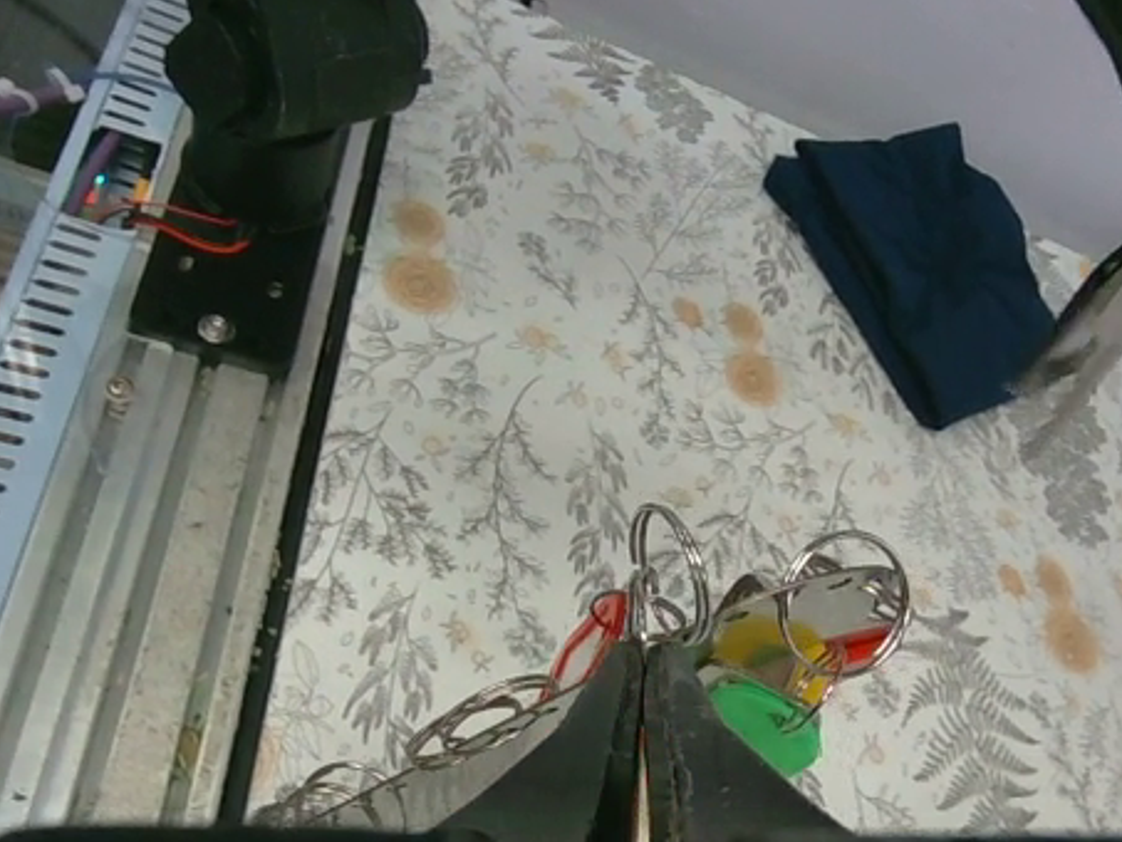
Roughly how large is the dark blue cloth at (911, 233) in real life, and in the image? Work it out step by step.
True span ~ 20.2 cm
Edges: (852, 141), (1009, 382)
Span in pixels = sqrt((1009 - 852)**2 + (382 - 141)**2) = 288 px
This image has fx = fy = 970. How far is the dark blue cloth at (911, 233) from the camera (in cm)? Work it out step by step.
Depth = focal length * true span / span in pixels = 970 * 20.2 / 288 = 68.0 cm
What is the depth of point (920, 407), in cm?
63.2
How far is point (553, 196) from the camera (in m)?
0.57
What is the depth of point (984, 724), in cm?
55.4
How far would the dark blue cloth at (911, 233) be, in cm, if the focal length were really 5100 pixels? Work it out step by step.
Depth = focal length * true span / span in pixels = 5100 * 20.2 / 288 = 357.7 cm
